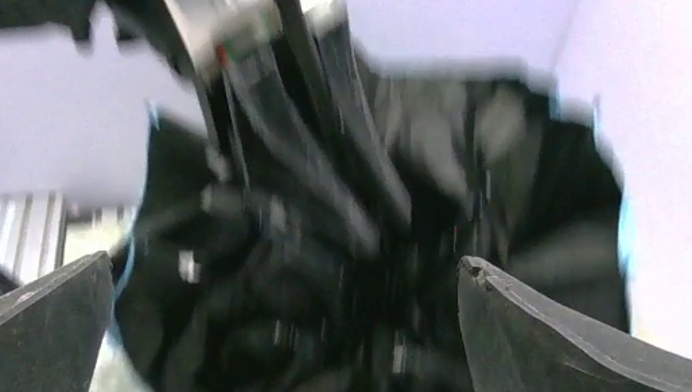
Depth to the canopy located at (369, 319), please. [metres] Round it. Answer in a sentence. The distance from the camera to the canopy located at (369, 319) is 0.37 m.
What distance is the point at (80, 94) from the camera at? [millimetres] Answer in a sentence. The range from the camera to the point at (80, 94) is 706 mm.
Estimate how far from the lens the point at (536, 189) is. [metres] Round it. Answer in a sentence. The point at (536, 189) has a depth from the camera of 0.39 m.
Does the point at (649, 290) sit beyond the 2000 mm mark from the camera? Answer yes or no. no
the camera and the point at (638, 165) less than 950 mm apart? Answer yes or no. yes
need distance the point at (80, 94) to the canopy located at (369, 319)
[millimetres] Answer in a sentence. Measured point to point, the point at (80, 94) and the canopy located at (369, 319) are 527 mm apart.
